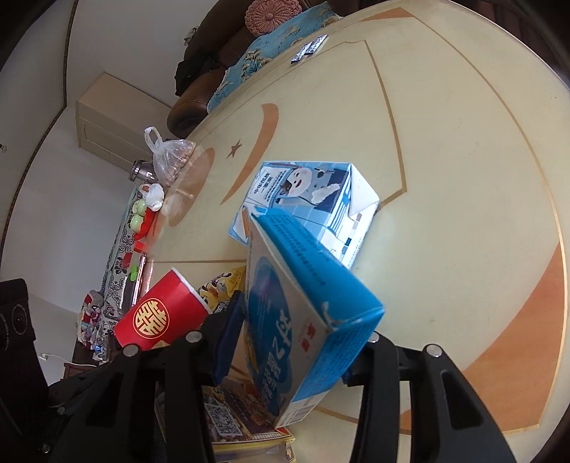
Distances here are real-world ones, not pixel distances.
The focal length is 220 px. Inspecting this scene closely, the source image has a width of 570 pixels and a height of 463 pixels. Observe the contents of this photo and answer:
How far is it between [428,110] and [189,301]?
0.24 meters

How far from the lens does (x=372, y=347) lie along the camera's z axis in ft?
0.23

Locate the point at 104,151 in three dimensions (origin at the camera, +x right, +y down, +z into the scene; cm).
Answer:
(-262.5, -132.3, 223.0)

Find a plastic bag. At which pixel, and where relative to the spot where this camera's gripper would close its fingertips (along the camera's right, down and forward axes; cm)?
[171, 157], offset (-33.1, -28.5, 42.8)

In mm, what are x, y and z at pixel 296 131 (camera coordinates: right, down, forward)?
(16, -122, 222)

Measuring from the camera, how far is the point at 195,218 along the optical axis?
0.34 m

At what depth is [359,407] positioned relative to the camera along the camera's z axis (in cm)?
9.0

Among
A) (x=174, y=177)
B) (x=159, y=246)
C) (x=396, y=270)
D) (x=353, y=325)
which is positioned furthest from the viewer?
(x=174, y=177)

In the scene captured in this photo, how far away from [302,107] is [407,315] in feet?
0.82

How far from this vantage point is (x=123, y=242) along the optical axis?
1.45 metres

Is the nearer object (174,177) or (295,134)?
(295,134)

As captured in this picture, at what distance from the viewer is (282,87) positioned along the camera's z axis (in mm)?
306

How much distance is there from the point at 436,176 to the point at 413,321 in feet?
0.28

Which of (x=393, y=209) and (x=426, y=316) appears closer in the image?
(x=426, y=316)

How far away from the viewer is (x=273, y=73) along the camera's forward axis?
1.243 ft

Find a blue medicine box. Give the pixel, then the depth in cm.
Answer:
[303, 321], 5.3 cm

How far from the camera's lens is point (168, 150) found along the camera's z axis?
0.54 metres

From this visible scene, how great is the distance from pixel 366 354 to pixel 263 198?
0.11m

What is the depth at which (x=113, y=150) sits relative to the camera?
2225mm
